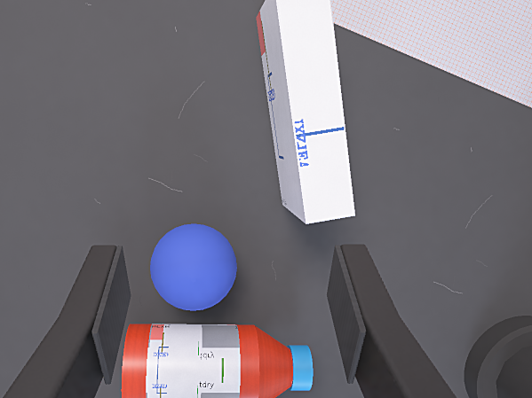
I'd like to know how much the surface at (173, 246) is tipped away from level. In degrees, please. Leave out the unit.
51
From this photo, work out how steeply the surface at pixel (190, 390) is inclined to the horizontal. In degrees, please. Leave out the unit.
1
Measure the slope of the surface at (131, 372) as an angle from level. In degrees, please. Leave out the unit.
21
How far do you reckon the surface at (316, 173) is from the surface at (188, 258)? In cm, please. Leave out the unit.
9.1
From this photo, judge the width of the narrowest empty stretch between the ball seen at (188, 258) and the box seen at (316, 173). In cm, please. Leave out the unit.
4.5
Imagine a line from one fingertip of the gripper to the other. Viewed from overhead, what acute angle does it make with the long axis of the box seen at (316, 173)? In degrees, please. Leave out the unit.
81
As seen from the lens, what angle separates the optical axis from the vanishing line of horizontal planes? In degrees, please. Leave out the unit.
78
